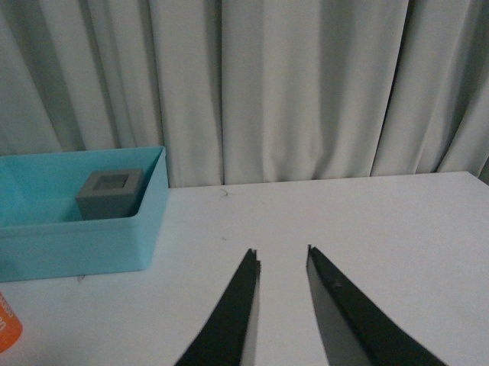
how far do the fingers have to go forward to get to the square-recess cube -> 328 mm
Need the vertical delta between the gripper's pointing axis and the orange cylinder in tool coordinates. -> Down by 245 mm
Left or right of the claw is the square-recess cube? -> Left
Left or right: which way must the jaws travel to line up with the orange cylinder? -> Left
how far in front of the tool tip is the orange cylinder, along the approach -> 146 mm
